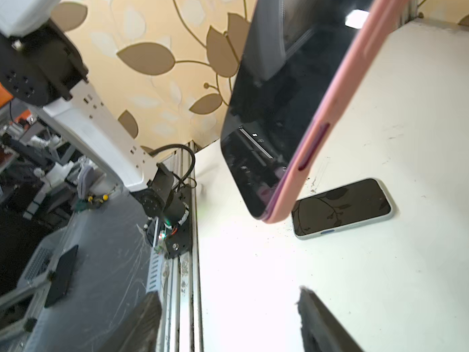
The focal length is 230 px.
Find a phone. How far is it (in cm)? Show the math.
Pixel: (341, 206)
Endpoints: (334, 189), (345, 227)
Apparent size = √((345 - 334)² + (227 - 189)²) = 40 px
Real size ≈ 6.7 cm
Distance = focal length × real size / apparent size = 230 × 6.7 / 40 = 38.5 cm
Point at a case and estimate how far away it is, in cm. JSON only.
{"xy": [349, 84], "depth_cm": 7.9}
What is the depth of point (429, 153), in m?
0.364
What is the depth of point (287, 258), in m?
0.372
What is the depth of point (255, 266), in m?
0.392
